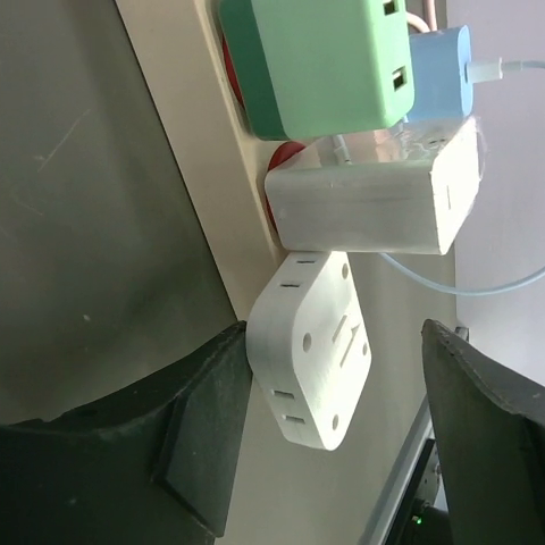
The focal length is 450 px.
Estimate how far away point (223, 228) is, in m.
0.156
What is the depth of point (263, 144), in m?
0.143
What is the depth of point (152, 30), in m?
0.124
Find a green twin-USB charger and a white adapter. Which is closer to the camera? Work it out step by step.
Green twin-USB charger: pixel (321, 65), depth ≈ 11.1 cm
White adapter: pixel (309, 351), depth ≈ 13.6 cm
Comparison: 11.1 < 13.6
Closer: green twin-USB charger
